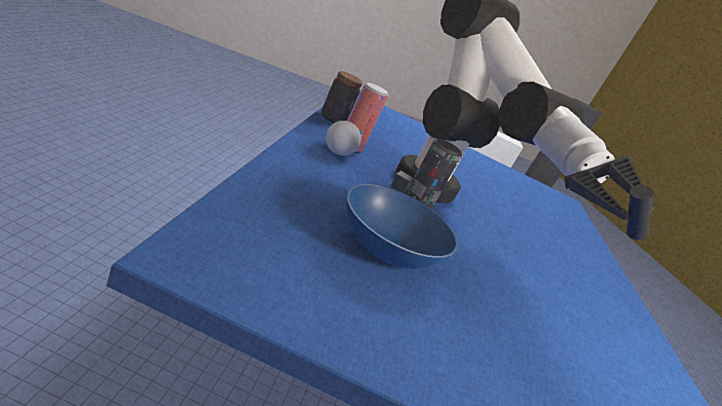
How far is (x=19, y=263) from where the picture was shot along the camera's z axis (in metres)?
1.202

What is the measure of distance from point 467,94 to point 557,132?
184 mm

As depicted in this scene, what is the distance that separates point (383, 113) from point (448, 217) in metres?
0.532

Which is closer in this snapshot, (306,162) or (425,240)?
(425,240)

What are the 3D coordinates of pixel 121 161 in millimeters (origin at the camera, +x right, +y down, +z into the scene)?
(-873, -154, 1760)

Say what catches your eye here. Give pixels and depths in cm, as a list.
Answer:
- bowl (399, 227): 73.5 cm
- can (434, 172): 77.9 cm
- cylinder (639, 211): 61.1 cm
- block (401, 181): 88.9 cm

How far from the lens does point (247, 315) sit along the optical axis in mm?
465

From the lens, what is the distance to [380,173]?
3.047ft

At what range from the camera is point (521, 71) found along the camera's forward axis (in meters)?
0.827

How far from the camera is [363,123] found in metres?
0.935

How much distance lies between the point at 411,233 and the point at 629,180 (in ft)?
1.045

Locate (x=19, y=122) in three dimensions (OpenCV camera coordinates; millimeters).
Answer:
(-1202, -285, 1700)

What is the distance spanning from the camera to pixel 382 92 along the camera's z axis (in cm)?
91.3

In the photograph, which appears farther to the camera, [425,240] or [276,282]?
[425,240]

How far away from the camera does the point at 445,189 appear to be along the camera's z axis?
91.2cm

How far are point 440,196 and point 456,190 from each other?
0.127 ft

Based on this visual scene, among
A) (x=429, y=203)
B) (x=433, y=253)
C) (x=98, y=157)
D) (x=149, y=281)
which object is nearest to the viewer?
(x=149, y=281)

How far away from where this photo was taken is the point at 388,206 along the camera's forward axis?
74.0cm
